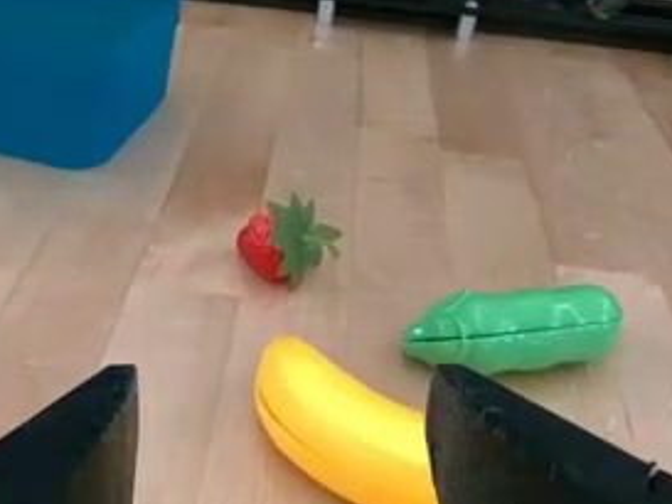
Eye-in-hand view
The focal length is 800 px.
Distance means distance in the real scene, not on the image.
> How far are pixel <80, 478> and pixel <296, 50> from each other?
20.5 inches
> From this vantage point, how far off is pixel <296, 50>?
22.3 inches
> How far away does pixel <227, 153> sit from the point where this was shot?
17.2 inches
